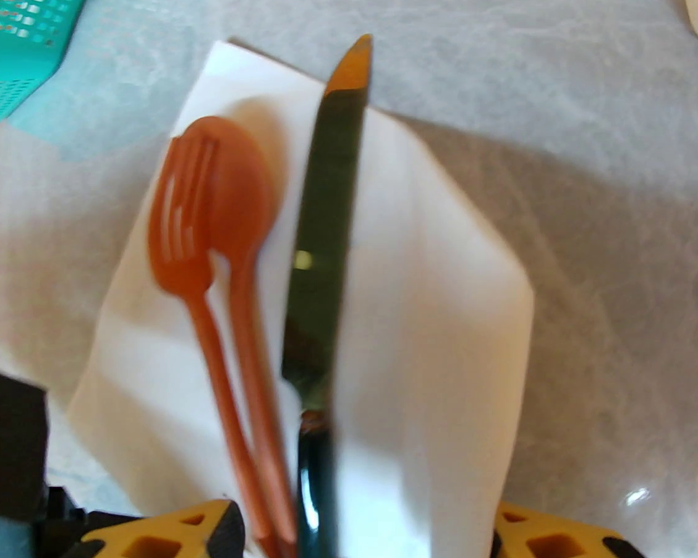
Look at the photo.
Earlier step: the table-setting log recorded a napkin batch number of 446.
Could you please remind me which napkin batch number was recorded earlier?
Batch number 446.
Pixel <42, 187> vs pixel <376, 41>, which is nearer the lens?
Pixel <376, 41>
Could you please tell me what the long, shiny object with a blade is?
It is a knife.
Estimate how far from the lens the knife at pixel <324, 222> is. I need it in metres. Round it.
Roughly 0.11 m
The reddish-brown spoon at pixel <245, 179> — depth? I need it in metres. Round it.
Roughly 0.12 m
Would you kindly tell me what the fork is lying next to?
The fork is lying next to a spoon of the same colour.
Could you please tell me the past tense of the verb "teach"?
Taught.
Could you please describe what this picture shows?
A fork, a spoon and a knife lie on a white napkin on a grey marbled surface, with yellow and black gripper fingers at the bottom edge.
